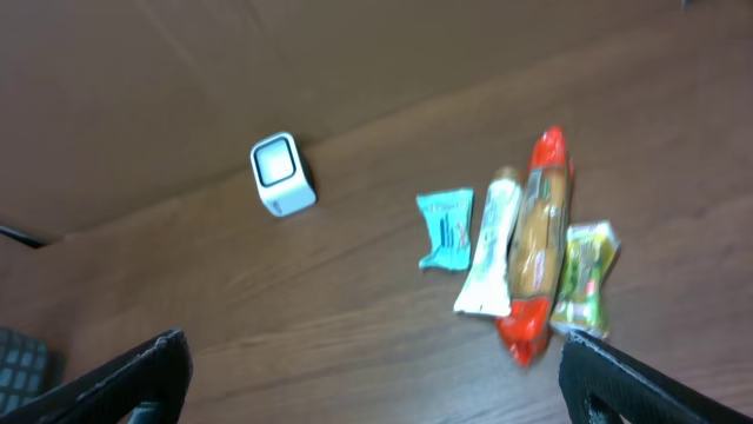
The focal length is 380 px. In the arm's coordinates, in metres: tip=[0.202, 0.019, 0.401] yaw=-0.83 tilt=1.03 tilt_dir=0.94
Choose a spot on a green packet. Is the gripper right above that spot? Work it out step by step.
Green packet: pixel (579, 313)
Going straight down, the gripper lands: below the picture
Gap right in the picture ≈ 0.109 m
Gap up in the picture ≈ 0.105 m
Picture right, in the arm's axes = (cos(yaw), sin(yaw)) = (cos(-0.83), sin(-0.83)) = (0.675, -0.738)
Picture up, in the arm's axes = (-sin(yaw), cos(yaw)) = (0.738, 0.675)
Move = gap right × picture right + gap up × picture up = 0.109 × (0.675, -0.738) + 0.105 × (0.738, 0.675) = (0.151, -0.010) m
Goal = tip + move = (0.202, 0.019) + (0.151, -0.010) = (0.353, 0.009) m
Distance to move = √(0.151² + (-0.010)²) = 0.151 m
Lined up (within 0.02 m)? 0.151 ≥ 0.02, so no
